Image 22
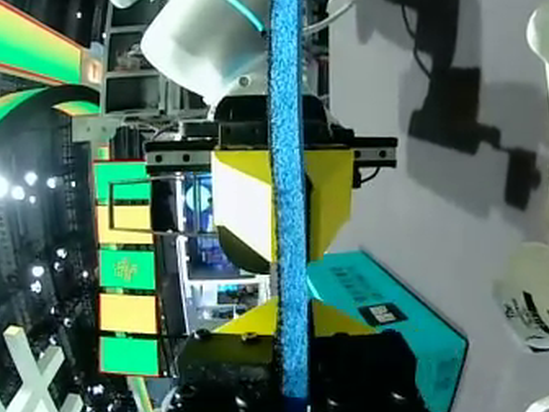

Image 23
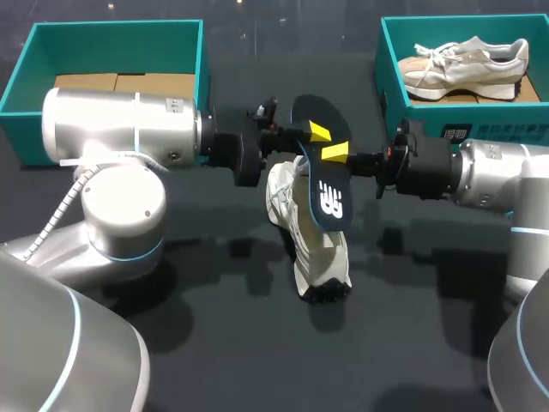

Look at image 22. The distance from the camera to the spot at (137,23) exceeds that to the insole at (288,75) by 186.9 cm.
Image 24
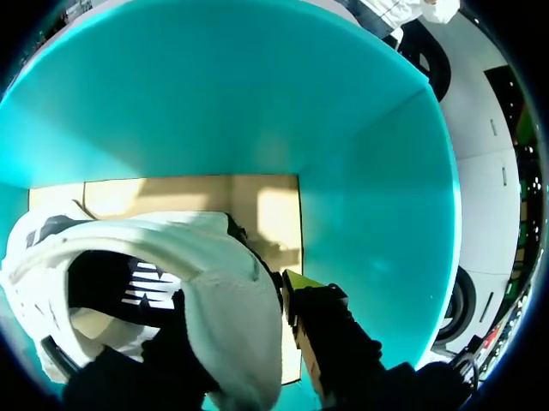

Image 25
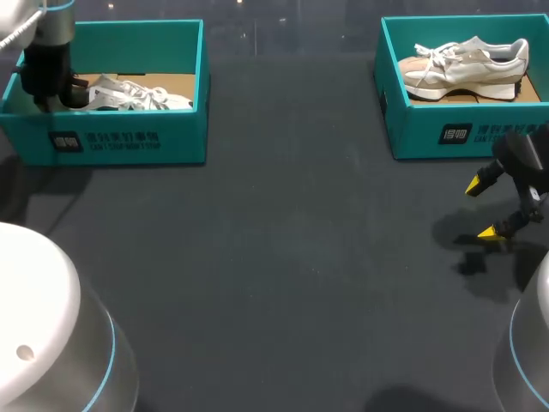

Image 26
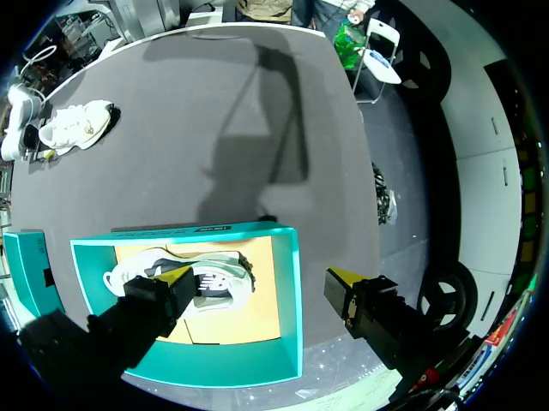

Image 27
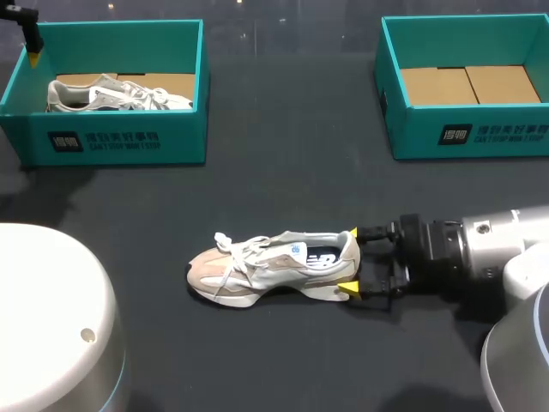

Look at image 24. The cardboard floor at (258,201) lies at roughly 15.3 cm from the camera.
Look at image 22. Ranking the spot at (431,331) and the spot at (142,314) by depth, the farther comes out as the spot at (142,314).
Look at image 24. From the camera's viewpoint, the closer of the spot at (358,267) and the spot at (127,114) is the spot at (127,114).
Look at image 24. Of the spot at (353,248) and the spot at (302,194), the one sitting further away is the spot at (302,194).
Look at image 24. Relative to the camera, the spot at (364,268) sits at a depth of 8.8 cm.
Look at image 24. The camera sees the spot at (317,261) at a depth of 13.6 cm.
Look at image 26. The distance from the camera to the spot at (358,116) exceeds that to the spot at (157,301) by 35.0 cm.
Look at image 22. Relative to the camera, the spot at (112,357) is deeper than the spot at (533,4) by 636.5 cm.
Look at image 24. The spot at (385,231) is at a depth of 7.5 cm.
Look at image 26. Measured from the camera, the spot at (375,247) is 40.6 cm away.
